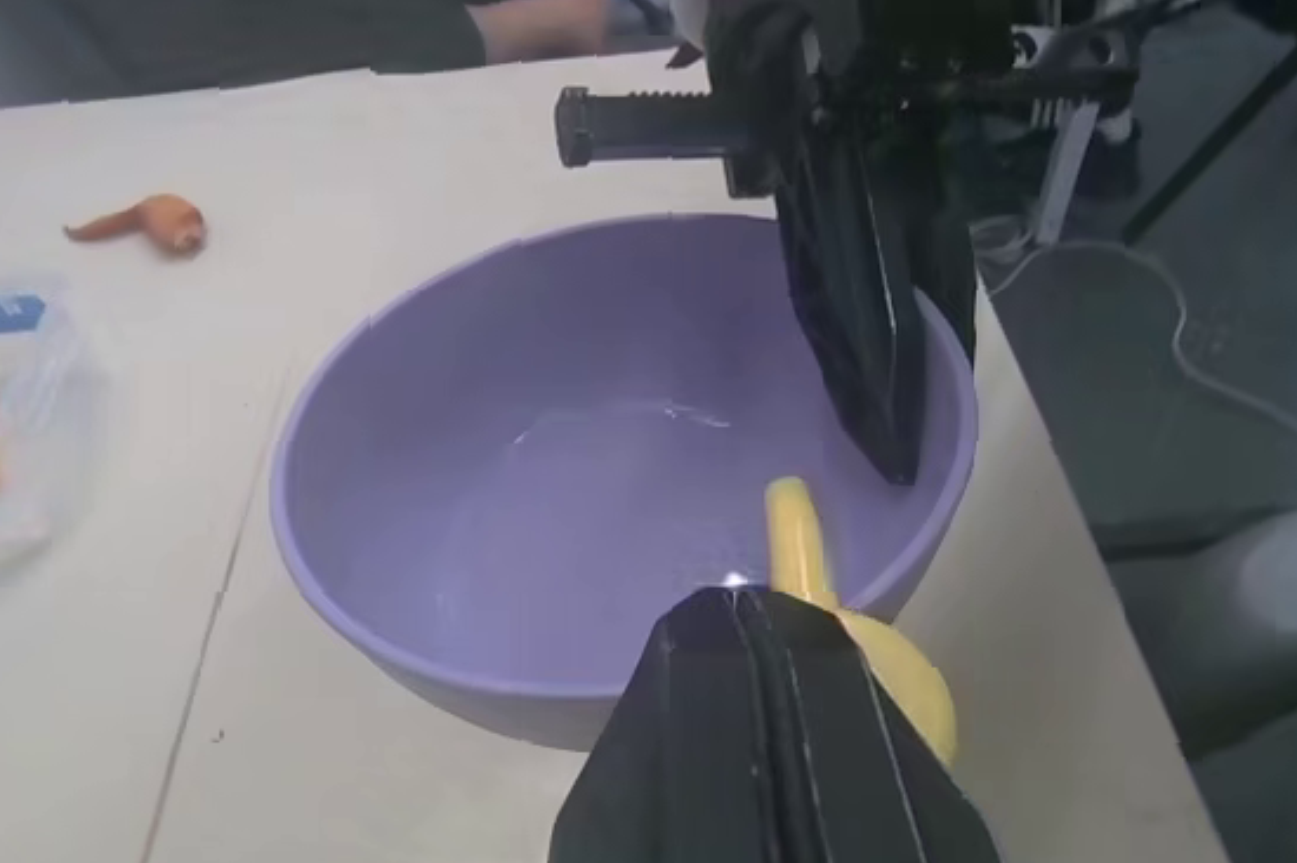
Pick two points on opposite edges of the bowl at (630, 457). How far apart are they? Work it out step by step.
Real size ≈ 13.3 cm
Endpoints: (304, 597), (948, 322)
Size in pixels = sqrt((948 - 304)^2 + (597 - 322)^2) = 700 px
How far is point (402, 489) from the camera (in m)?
0.215
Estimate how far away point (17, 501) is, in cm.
38.3
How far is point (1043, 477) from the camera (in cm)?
37.3
